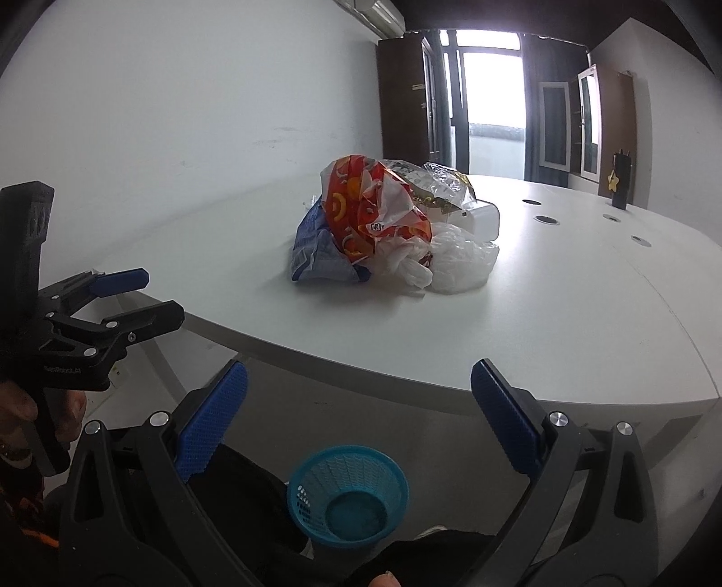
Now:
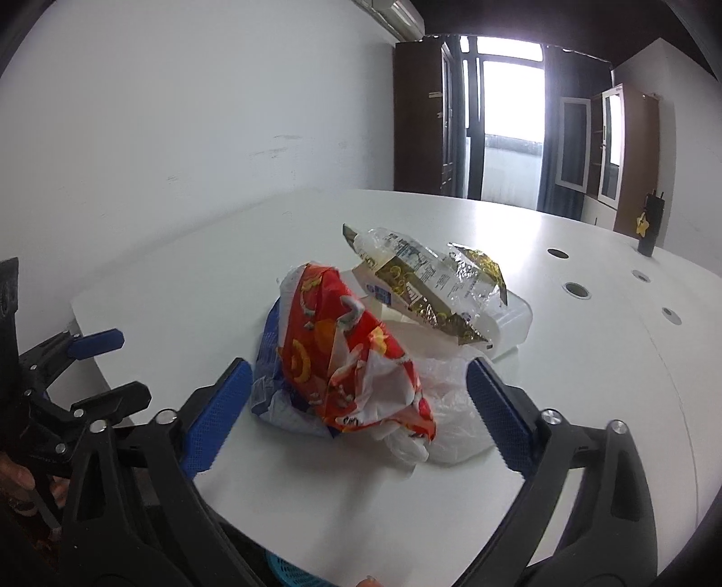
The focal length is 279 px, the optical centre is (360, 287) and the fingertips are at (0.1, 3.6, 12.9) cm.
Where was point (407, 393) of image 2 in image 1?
[409, 204]
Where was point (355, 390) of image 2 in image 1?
[377, 202]
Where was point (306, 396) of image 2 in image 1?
[341, 233]
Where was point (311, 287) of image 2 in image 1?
[343, 165]
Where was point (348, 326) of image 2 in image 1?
[370, 168]
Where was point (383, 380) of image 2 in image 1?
[393, 200]
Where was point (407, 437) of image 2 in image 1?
[416, 263]
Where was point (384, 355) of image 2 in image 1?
[392, 178]
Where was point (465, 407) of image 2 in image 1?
[453, 239]
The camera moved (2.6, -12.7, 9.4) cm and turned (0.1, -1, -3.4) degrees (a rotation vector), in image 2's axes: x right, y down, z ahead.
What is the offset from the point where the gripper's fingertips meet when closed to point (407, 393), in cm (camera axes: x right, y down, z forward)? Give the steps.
Same point in image 1: (409, 204)
Lens distortion: small
Without the rotation = (409, 204) rotated by (-0.1, 1, 3.4) degrees = (419, 207)
Disparity in y = 207 - 393 = -186 px
Pixels from centre = 207 - 287 = -80 px
Depth = (focal length · move down - pixels from centre · move ahead) / disparity = (279 · (-12.7) - (-80) · 9.4) / (-186) = (-3543.3 - (-752)) / (-186) = -2791.3 / (-186) = 15.0 cm
Right of the camera ≈ 2.7 cm
Down from the camera ≈ 6.1 cm
From the fingertips = (right, down, depth) - fingertips = (2.7, 6.1, 15.0) - (0.1, 3.6, 12.9) = (2.6, 2.5, 2.1) cm
Between the fingers? no
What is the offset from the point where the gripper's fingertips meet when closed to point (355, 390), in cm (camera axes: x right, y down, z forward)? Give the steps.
Same point in image 1: (377, 202)
Lens distortion: small
Without the rotation = (377, 202) rotated by (-0.1, 1, 3.4) degrees = (387, 204)
Disparity in y = 204 - 390 = -186 px
Pixels from centre = 204 - 287 = -83 px
Depth = (focal length · move down - pixels from centre · move ahead) / disparity = (279 · (-12.7) - (-83) · 9.4) / (-186) = (-3543.3 - (-780.2)) / (-186) = -2763.1 / (-186) = 14.9 cm
Right of the camera ≈ -0.3 cm
Down from the camera ≈ 5.8 cm
From the fingertips = (right, down, depth) - fingertips = (-0.3, 5.8, 14.9) - (0.1, 3.6, 12.9) = (-0.4, 2.2, 2.0) cm
Between the fingers? no
